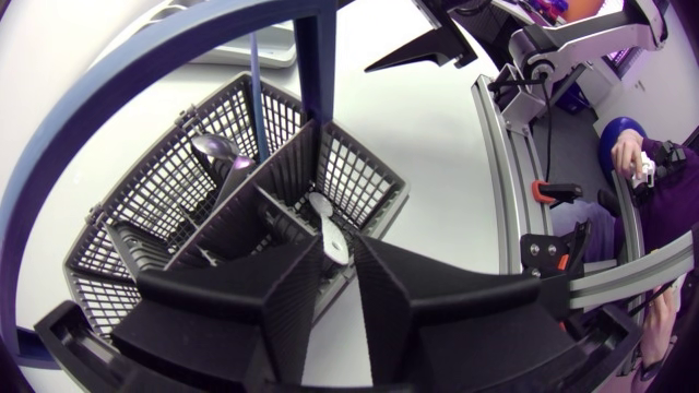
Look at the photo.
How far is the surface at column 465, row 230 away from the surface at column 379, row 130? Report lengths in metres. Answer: 0.165 m
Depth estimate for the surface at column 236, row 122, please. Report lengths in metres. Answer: 0.189 m
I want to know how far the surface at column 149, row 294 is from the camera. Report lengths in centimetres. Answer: 3.9 cm
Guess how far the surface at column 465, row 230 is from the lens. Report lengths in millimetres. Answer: 262 mm
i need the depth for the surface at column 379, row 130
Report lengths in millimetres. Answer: 309 mm
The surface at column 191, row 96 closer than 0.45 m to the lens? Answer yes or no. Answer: Yes
